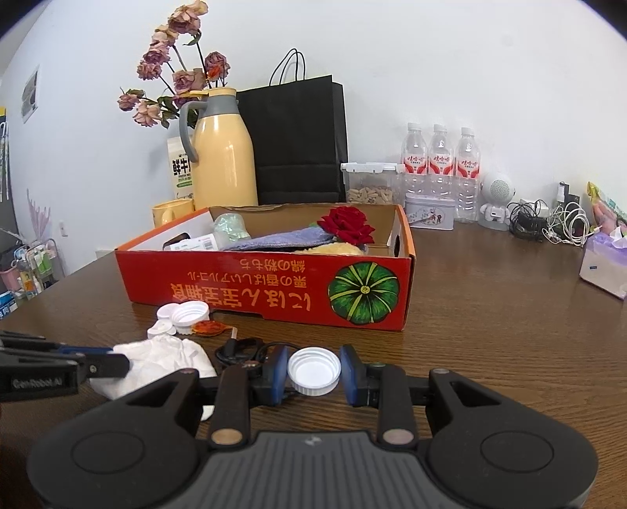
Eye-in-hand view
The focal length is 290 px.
Estimate how far from the lens point x=259, y=81 is. In inches, please. Digits only. Answer: 25.4
I'd like the distance from the camera to point x=249, y=87. In inches, please. Digits only. Answer: 25.9
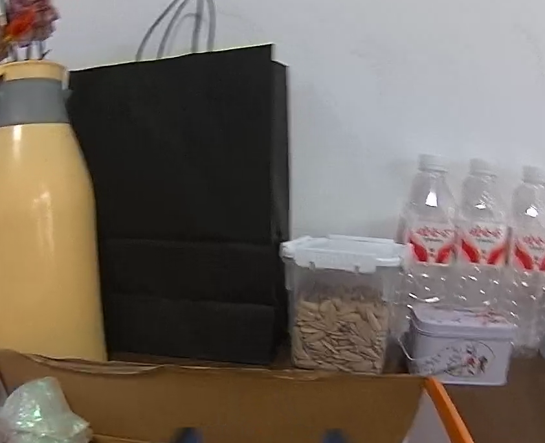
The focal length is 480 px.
Estimate how far from the lens point x=34, y=332 is. In inches, please. Digits only. Answer: 15.4
I'd like the distance from the camera to point x=369, y=219. In inches, please. Digits only. Answer: 22.7
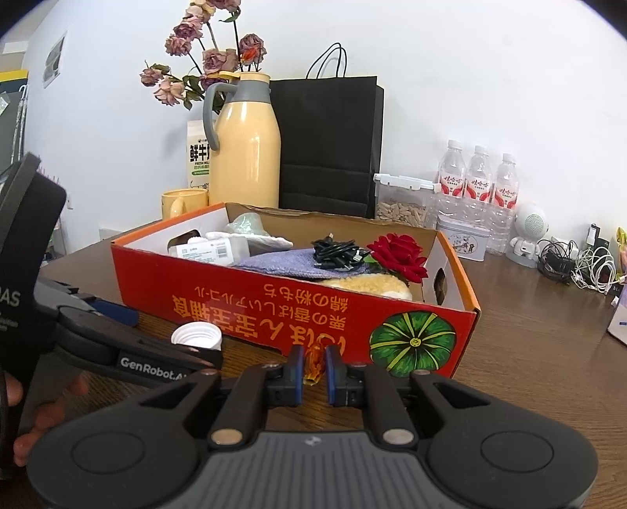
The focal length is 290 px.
Estimate how far from the lens point x=247, y=185 is. In inches, please. Digits only. Answer: 19.5
I'd like the distance from the camera to point x=345, y=173. In inches, please. Digits only. Answer: 21.7
